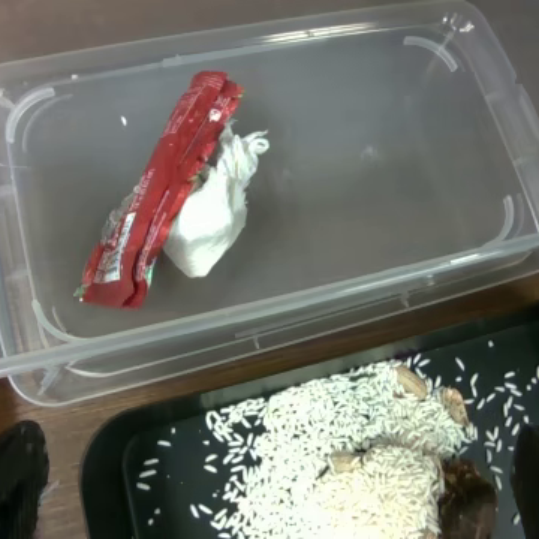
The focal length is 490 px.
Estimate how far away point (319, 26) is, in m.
0.307
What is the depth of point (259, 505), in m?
0.227
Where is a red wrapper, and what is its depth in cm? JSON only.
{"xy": [119, 270], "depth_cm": 21.1}
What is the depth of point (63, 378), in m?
0.232
